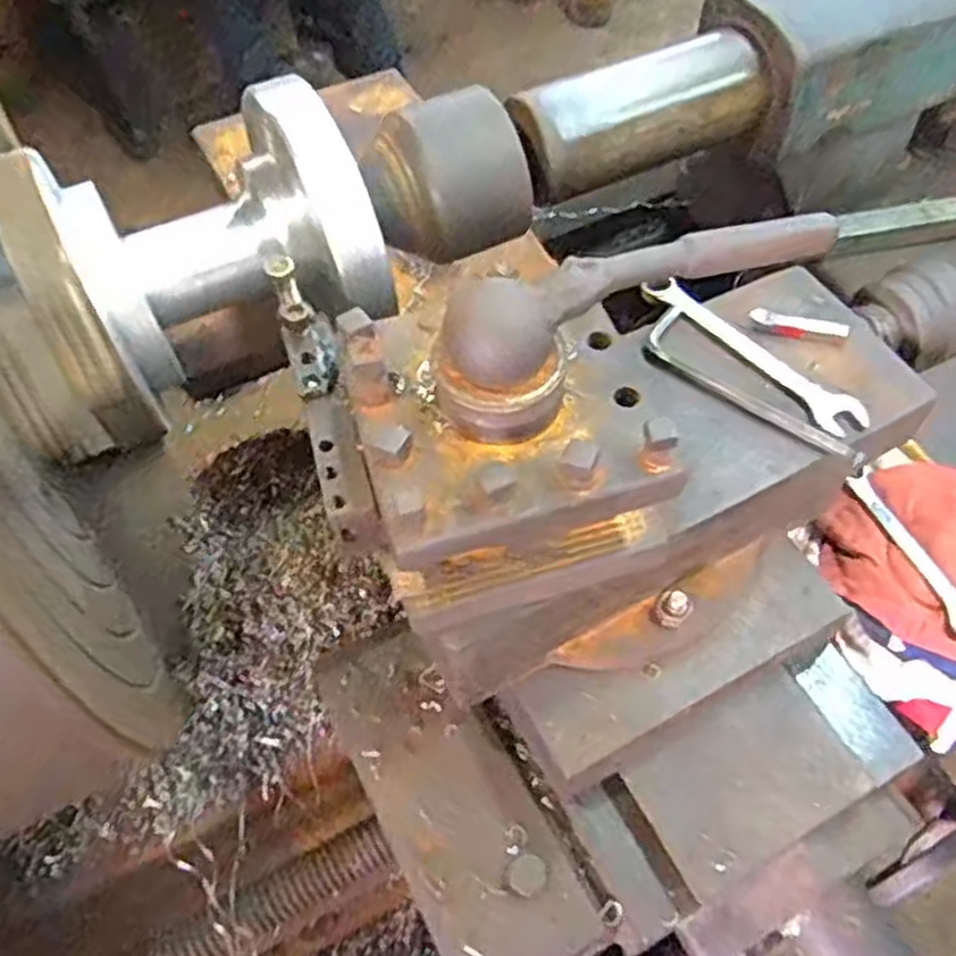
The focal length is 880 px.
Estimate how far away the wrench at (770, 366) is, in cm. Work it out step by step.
Edges: (643, 284), (866, 430)
True span across the view ≈ 16.6 cm
Apparent span = sqrt((866 - 643)^2 + (430 - 284)^2) = 267 px
Depth = focal length * true span / apparent span = 880 * 16.6 / 267 = 54.7 cm
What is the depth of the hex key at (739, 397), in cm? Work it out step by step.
Edges: (661, 315), (855, 465)
True span across the view ≈ 14.7 cm
Apparent span = sqrt((855 - 661)^2 + (465 - 315)^2) = 245 px
Depth = focal length * true span / apparent span = 880 * 14.7 / 245 = 52.8 cm
